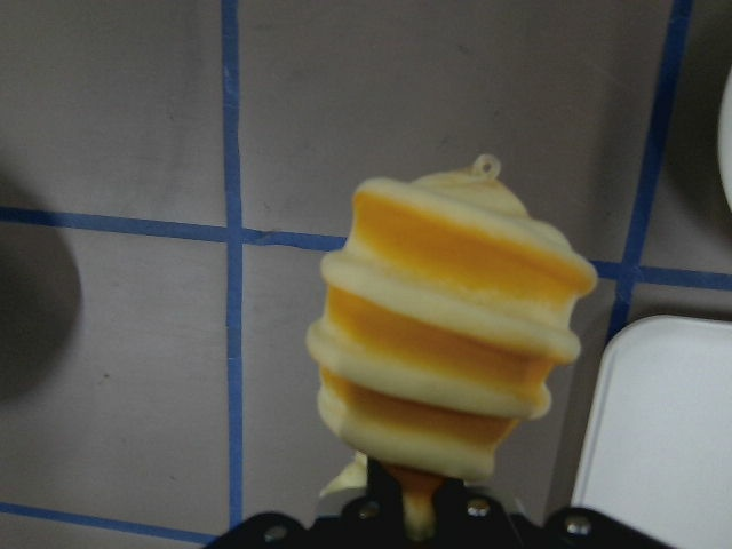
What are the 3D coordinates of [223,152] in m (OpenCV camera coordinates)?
(-0.090, -0.071, 0.319)

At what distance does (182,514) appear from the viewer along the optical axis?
1.312ft

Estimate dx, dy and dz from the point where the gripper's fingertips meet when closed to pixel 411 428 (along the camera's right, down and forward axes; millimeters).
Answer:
(-3, -28, -51)

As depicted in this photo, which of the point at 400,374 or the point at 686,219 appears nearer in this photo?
the point at 400,374

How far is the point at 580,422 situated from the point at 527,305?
0.270 metres

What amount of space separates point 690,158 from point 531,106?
9.2cm

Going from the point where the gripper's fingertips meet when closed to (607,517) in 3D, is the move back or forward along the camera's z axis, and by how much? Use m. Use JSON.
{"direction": "back", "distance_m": 0.053}

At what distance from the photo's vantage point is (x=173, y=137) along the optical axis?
1.051 feet

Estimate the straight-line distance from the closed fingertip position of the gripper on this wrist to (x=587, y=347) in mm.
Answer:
208

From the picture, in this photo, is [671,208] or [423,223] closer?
[423,223]

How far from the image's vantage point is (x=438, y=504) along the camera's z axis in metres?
0.120

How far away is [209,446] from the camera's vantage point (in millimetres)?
380

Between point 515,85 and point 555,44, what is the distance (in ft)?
0.094

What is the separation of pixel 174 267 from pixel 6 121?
0.136m

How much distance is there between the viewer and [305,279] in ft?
1.104

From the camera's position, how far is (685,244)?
30.5cm

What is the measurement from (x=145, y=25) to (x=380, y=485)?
29.4 cm

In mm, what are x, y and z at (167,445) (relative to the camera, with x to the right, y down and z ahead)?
(-149, 127, 384)

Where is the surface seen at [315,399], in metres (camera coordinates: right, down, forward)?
(-0.039, 0.088, 0.360)

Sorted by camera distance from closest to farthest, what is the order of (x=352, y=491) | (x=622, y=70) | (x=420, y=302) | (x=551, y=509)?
(x=420, y=302) → (x=352, y=491) → (x=622, y=70) → (x=551, y=509)

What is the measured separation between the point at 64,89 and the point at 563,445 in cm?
38.6

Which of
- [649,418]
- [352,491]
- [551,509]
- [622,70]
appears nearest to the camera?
[352,491]

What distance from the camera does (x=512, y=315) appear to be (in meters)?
0.108

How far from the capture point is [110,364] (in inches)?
14.56

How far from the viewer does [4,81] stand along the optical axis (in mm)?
322

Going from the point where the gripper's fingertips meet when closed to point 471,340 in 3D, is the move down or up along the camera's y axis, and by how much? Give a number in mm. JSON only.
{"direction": "up", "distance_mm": 46}

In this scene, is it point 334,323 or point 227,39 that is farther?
point 227,39
